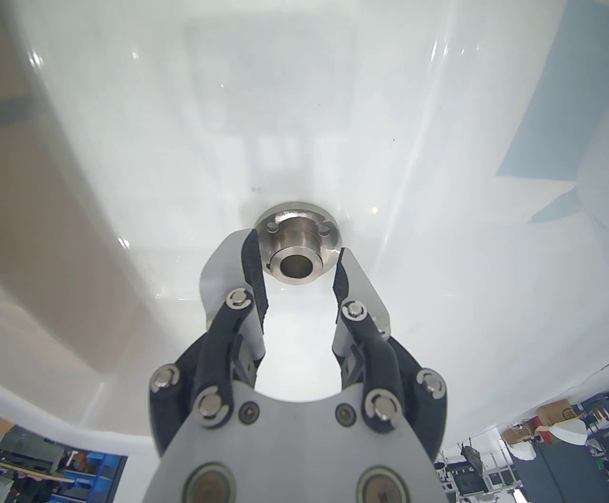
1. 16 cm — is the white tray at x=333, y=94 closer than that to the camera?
yep
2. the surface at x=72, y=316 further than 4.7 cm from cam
yep
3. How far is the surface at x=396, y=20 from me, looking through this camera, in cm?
8.0
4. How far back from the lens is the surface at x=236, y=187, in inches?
4.8
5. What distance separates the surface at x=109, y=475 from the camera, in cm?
349.8
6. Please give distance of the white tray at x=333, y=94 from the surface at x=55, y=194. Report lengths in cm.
14.1
